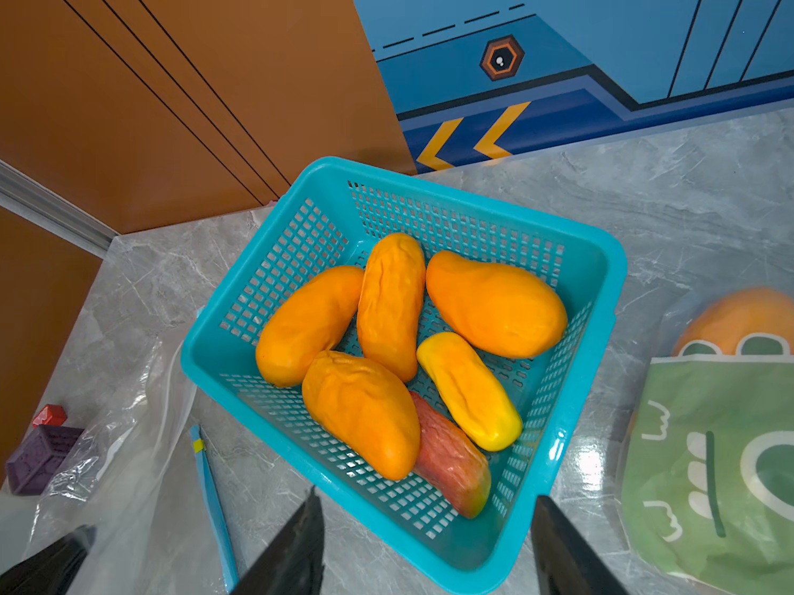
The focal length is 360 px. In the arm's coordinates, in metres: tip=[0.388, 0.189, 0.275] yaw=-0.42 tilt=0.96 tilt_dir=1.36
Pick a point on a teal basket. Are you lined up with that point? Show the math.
Teal basket: pixel (348, 202)
Where the gripper would land if lowered vertically: (502, 508)
Error right in the picture ≈ -0.159 m
Error up in the picture ≈ 0.306 m
Picture right, in the arm's axes = (cos(yaw), sin(yaw)) = (cos(-0.42), sin(-0.42)) = (0.913, -0.408)
Picture up, in the arm's axes = (-sin(yaw), cos(yaw)) = (0.408, 0.913)
Move = error right × picture right + error up × picture up = -0.159 × (0.913, -0.408) + 0.306 × (0.408, 0.913) = (-0.020, 0.344) m
Target = tip + move = (0.388, 0.189) + (-0.020, 0.344) = (0.368, 0.533) m
Distance to move = √((-0.020)² + 0.344²) = 0.345 m
Lined up (within 0.02 m)? 0.345 ≥ 0.02, so no
